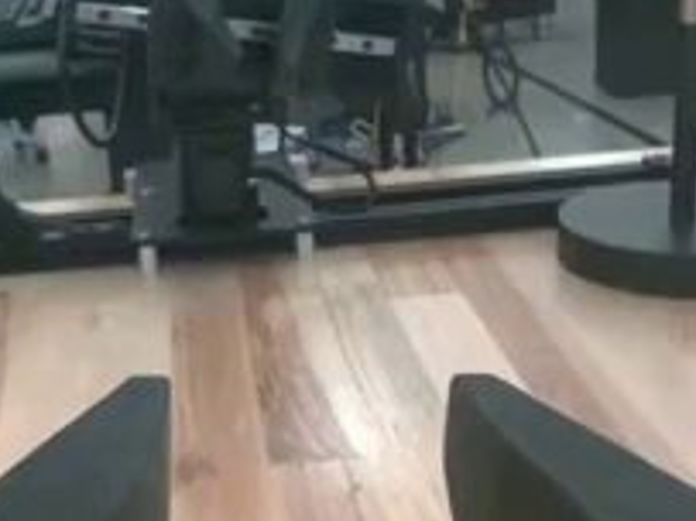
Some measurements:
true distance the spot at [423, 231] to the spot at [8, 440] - 35.7 cm
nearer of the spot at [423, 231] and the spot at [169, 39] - The spot at [169, 39]
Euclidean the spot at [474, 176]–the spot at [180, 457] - 43.0 cm
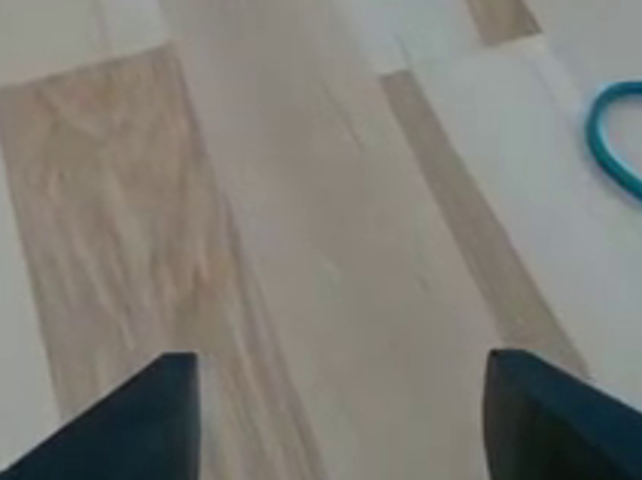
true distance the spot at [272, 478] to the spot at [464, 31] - 12.1 cm
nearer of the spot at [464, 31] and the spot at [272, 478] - The spot at [272, 478]
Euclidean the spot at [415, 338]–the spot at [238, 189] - 5.2 cm
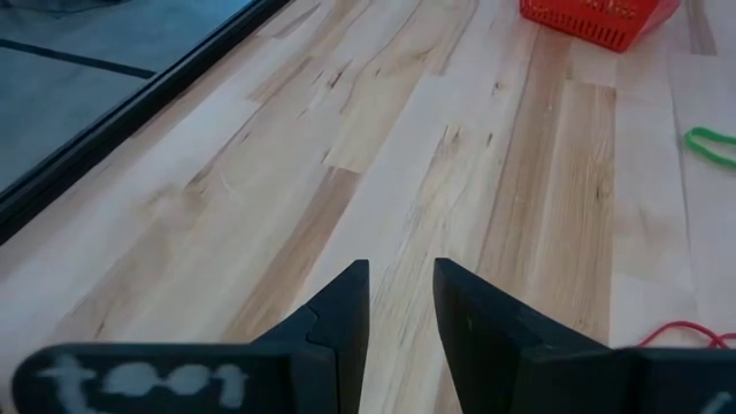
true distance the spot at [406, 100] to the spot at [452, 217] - 14.1 cm
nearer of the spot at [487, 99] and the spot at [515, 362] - The spot at [515, 362]
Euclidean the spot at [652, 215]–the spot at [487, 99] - 16.2 cm
